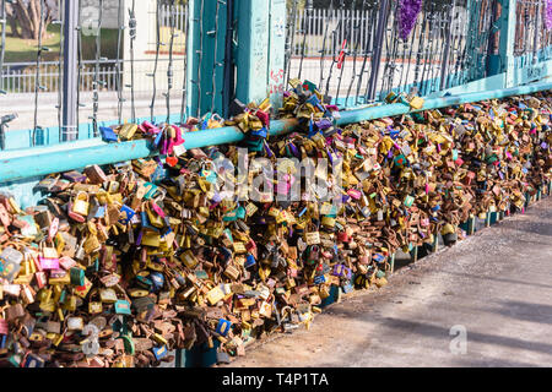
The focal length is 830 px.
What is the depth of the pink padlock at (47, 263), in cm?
289.3
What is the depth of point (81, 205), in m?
3.041
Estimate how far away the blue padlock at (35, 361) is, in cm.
295.7
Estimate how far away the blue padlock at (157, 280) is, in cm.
355.7
